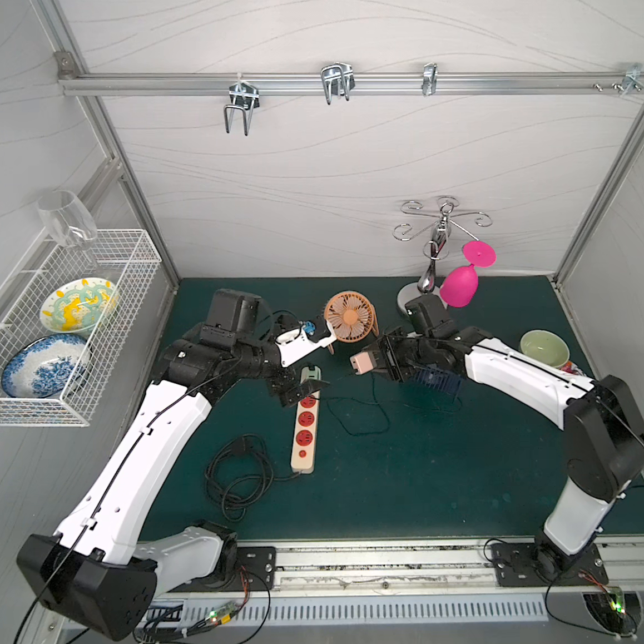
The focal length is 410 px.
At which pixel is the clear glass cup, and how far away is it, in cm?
(60, 209), 64.7 cm
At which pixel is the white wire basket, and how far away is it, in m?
(49, 346), 0.641 m
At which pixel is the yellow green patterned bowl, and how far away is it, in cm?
(80, 306), 72.5 cm
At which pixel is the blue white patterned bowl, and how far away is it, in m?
(47, 366), 0.645 m
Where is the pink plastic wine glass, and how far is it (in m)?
(459, 286), 0.999 m
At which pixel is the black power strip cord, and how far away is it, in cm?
(253, 475), 84.0 cm
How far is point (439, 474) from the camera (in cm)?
86.8
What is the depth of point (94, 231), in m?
0.716
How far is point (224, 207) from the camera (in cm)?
107.6
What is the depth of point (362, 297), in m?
1.043
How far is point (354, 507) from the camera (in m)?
0.825
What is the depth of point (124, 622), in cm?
40.8
